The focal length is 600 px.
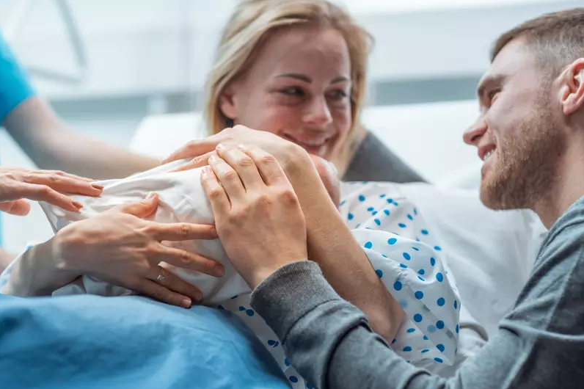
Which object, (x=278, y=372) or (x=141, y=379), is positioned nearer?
(x=141, y=379)

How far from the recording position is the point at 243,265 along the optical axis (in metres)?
0.86

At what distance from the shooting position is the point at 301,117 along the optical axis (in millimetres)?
1402

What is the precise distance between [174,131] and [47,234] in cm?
64

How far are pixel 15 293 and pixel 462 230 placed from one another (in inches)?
42.0

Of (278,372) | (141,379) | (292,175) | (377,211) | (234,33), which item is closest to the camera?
(141,379)

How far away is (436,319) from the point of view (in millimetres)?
959

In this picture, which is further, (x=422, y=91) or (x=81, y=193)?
(x=422, y=91)

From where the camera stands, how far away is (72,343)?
0.73 meters

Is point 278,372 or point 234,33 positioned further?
point 234,33

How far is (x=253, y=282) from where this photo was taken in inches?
33.4

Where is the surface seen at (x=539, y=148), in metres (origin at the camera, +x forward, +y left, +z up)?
(1.01, -0.42, 0.08)

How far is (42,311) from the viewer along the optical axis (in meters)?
0.74

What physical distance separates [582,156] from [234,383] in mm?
656

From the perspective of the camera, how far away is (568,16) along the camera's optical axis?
1120 millimetres

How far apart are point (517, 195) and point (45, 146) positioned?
1.22 meters

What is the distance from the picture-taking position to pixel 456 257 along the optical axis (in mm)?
1471

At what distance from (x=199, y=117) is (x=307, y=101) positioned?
2.43 feet

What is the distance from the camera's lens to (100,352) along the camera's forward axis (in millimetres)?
739

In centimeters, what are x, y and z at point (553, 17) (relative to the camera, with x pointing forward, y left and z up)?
(115, -50, 34)

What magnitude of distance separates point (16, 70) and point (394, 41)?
153cm

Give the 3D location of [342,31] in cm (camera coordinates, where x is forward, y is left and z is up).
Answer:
(151, -13, 41)

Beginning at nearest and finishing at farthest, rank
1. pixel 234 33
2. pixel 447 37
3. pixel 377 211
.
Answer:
pixel 377 211 → pixel 234 33 → pixel 447 37
